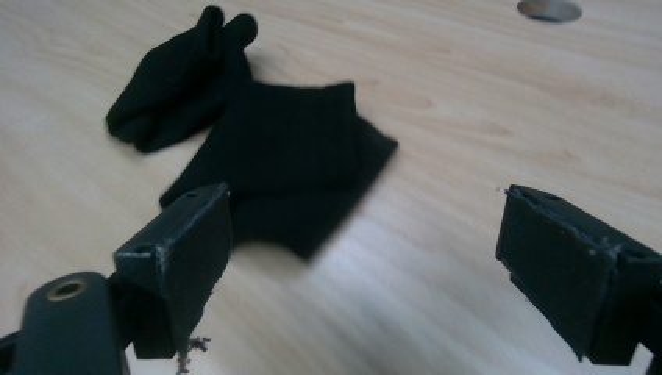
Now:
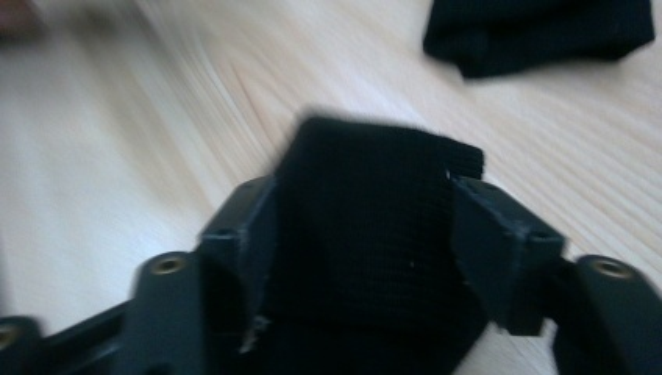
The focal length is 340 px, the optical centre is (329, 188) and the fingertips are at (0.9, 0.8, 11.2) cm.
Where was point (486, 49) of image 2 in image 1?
[150, 128]
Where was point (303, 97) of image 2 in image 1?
out of view
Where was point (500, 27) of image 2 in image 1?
[159, 112]
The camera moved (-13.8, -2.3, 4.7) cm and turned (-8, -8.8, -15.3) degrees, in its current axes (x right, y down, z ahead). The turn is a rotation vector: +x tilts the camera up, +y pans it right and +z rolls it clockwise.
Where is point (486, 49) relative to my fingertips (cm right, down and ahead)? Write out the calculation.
Match in image 1: (150, 128)
Lens distortion: small
With the camera's turn undone = (150, 128) rotated by (8, 8.8, 15.3) degrees = (233, 45)
Shift in x = 233 - 486 = -253 px
Pixels from centre = 233 - 329 = -96 px
Depth = (focal length * move right - pixels from centre * move ahead) / shift = (340 * (-13.8) - (-96) * 4.7) / (-253) = (-4692 - (-451.2)) / (-253) = -4240.8 / (-253) = 16.8 cm
Right of the camera = (x - centre x) * depth / focal length = (486 - 329) * 16.8 / 340 = 7.8 cm
Down from the camera = (y - centre y) * depth / focal length = (49 - 188) * 16.8 / 340 = -6.9 cm
Offset = (right, down, depth) - fingertips = (7.8, -6.9, 16.8) - (0.9, 0.8, 11.2) = (6.9, -7.7, 5.6) cm
Between the fingers? no
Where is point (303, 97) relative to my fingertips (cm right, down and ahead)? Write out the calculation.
Match in image 1: out of view, so can't triangulate
Estimated depth ~ 17.1 cm
Right of the camera = (x - centre x) * depth / focal length = (303 - 329) * 17.1 / 340 = -1.3 cm
Down from the camera = (y - centre y) * depth / focal length = (97 - 188) * 17.1 / 340 = -4.6 cm
Offset = (right, down, depth) - fingertips = (-1.3, -4.6, 17.1) - (0.9, 0.8, 11.2) = (-2.2, -5.4, 5.9) cm
Between the fingers? no
